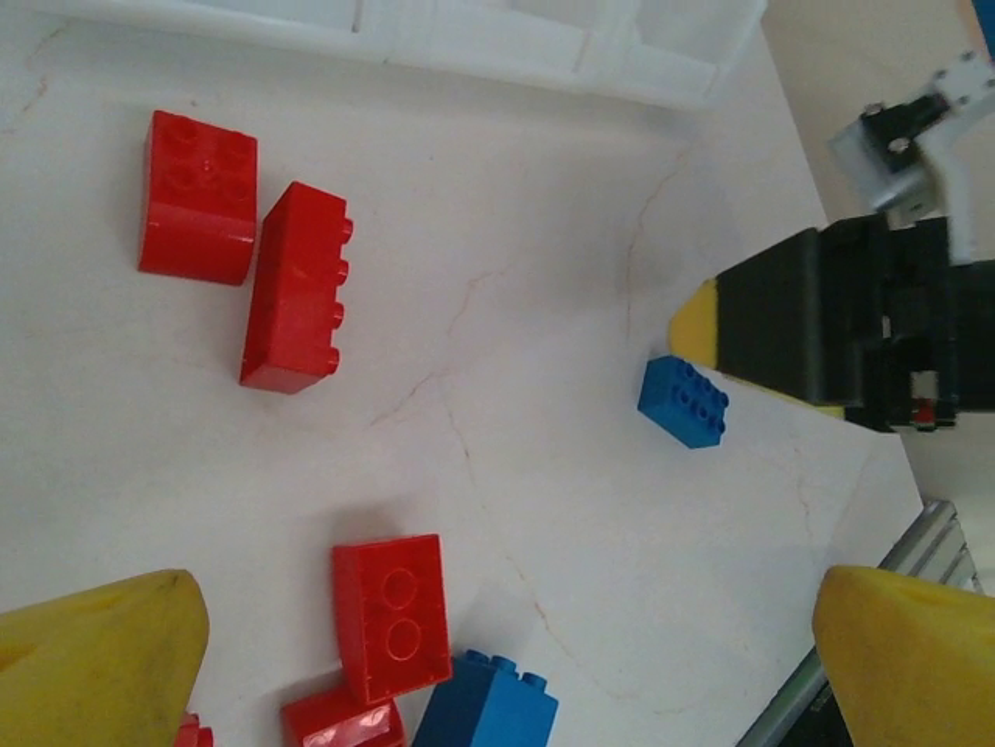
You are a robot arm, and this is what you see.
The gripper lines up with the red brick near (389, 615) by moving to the left.
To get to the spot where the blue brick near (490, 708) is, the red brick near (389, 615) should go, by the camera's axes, 3.3 cm to the right, 3.3 cm down and 0.4 cm forward.
